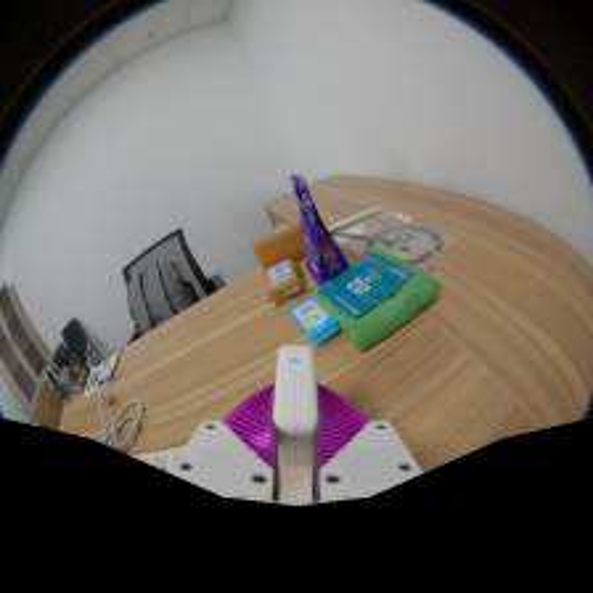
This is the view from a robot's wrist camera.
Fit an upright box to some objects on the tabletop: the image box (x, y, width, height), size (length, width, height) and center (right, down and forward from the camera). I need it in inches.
1. green cloth: [312, 249, 127, 103], [6.2, 3.0, 1.1], [4.7, 0.6, 11.7] in
2. blue packet: [291, 299, 48, 45], [3.1, 1.6, 0.9], [1.0, 1.4, 13.1] in

